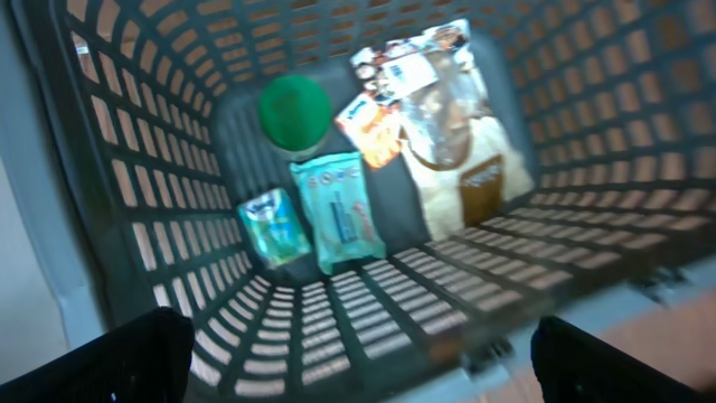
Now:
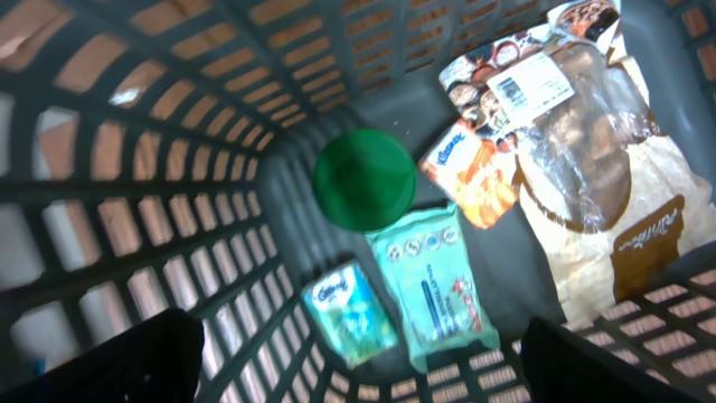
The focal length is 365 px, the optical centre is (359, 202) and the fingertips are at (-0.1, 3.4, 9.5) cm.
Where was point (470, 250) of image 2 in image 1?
[367, 182]
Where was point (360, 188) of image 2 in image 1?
[294, 124]
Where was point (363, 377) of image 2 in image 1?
[280, 281]
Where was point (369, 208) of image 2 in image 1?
[298, 142]
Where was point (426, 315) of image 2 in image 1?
[333, 226]
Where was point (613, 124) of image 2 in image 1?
[462, 105]
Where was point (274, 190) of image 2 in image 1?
[222, 133]
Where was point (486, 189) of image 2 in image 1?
[379, 139]
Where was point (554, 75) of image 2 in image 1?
[426, 67]
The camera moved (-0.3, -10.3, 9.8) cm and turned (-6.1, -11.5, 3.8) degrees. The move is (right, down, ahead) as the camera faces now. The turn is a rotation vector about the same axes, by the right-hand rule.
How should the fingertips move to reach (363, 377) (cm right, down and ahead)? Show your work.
Same point in image 1: (280, 281)
Lens distortion: small
Corrected for the turn = (280, 281) rotated by (6.1, 11.5, -3.8) degrees = (359, 242)
Parallax in y = 242 - 377 = -135 px
Pixels from centre = 242 - 202 = 40 px
Depth = (focal length × move down - pixels from centre × move ahead) / parallax = (365 × (-10.3) - 40 × 9.8) / (-135) = (-3759.5 - 392) / (-135) = -4151.5 / (-135) = 30.8 cm
Right of the camera = (x - centre x) × depth / focal length = (363 - 359) × 30.8 / 365 = 0.3 cm
Down from the camera = (y - centre y) × depth / focal length = (377 - 202) × 30.8 / 365 = 14.8 cm
Offset = (right, down, depth) - fingertips = (0.3, 14.8, 30.8) - (-0.1, 3.4, 9.5) = (0.4, 11.4, 21.3) cm
If I closed now, would that point be between the fingertips? no
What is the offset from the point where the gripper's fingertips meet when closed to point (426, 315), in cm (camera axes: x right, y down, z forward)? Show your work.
Same point in image 1: (333, 226)
Lens distortion: small
Corrected for the turn = (333, 226) rotated by (6.1, 11.5, -3.8) degrees = (407, 186)
Parallax in y = 186 - 315 = -129 px
Pixels from centre = 186 - 202 = -16 px
Depth = (focal length × move down - pixels from centre × move ahead) / parallax = (365 × (-10.3) - (-16) × 9.8) / (-129) = (-3759.5 - (-156.8)) / (-129) = -3602.7 / (-129) = 27.9 cm
Right of the camera = (x - centre x) × depth / focal length = (426 - 359) × 27.9 / 365 = 5.1 cm
Down from the camera = (y - centre y) × depth / focal length = (315 - 202) × 27.9 / 365 = 8.6 cm
Offset = (right, down, depth) - fingertips = (5.1, 8.6, 27.9) - (-0.1, 3.4, 9.5) = (5.2, 5.2, 18.4) cm
If I closed now, would that point be between the fingertips? no
